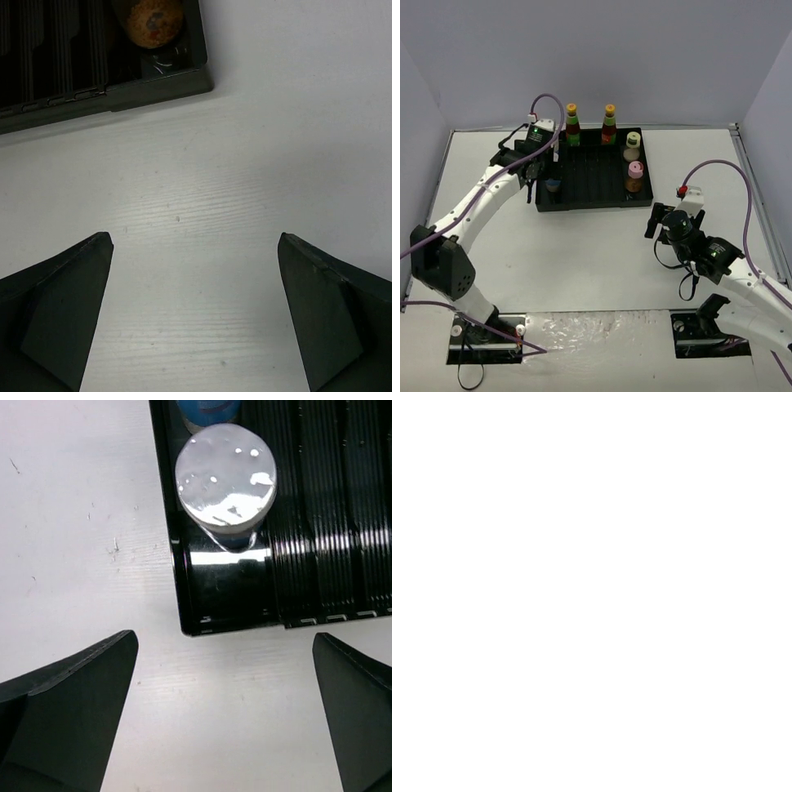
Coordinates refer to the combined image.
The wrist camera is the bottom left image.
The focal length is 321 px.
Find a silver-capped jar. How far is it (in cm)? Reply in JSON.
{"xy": [226, 477], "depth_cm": 16.7}
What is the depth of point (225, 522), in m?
0.170
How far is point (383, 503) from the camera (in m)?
0.310
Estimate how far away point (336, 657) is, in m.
0.116
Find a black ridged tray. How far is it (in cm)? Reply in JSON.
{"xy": [371, 522], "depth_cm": 31.3}
